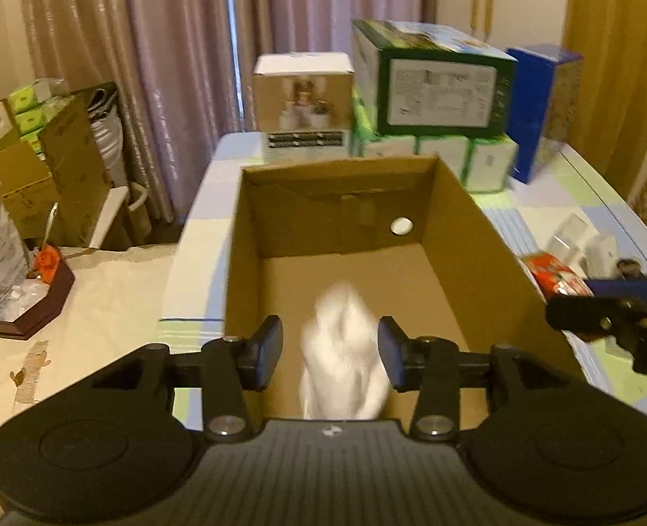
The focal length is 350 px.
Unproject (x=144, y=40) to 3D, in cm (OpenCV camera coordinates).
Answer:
(-74.0, -88.5, 110.1)

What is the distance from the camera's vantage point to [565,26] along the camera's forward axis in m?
0.51

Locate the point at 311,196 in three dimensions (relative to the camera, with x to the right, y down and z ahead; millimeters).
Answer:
(-13, -71, 377)

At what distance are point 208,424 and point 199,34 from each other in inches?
59.14

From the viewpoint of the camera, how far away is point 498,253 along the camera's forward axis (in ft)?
0.88

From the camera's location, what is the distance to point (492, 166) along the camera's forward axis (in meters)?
0.50

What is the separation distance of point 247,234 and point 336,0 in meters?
1.23

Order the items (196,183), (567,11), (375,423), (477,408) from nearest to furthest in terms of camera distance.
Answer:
1. (375,423)
2. (477,408)
3. (567,11)
4. (196,183)

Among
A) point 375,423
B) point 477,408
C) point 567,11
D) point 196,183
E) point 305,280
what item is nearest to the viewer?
point 375,423

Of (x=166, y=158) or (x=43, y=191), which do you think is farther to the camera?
(x=166, y=158)

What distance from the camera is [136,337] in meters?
0.66

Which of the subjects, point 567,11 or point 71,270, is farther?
point 71,270

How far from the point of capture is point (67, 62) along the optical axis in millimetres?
1127

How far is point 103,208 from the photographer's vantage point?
1095 millimetres

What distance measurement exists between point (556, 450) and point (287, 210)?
1.188ft

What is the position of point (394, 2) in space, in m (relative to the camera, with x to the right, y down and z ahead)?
(0.286, -1.053, 1.142)

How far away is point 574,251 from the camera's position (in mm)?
409

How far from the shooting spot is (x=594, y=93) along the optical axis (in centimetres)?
62.0

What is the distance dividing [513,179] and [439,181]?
300mm

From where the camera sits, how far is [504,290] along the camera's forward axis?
26.4cm

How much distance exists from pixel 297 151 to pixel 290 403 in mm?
355

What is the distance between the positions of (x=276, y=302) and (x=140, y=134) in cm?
136.1

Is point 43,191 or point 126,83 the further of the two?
point 126,83
